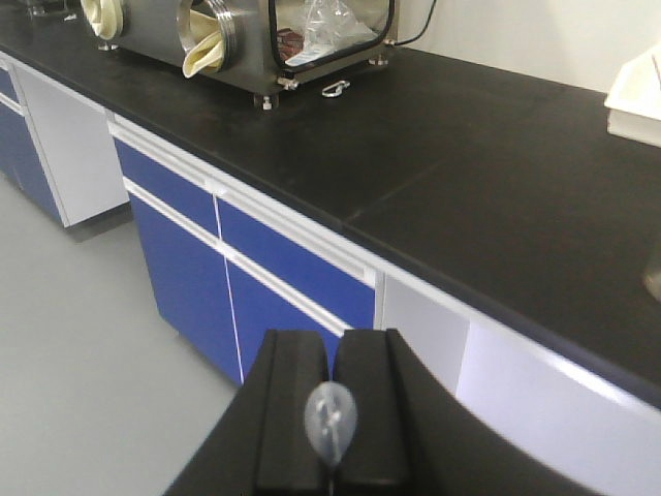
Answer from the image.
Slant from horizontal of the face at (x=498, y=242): 0°
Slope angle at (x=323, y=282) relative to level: 90°
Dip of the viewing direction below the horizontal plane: 37°
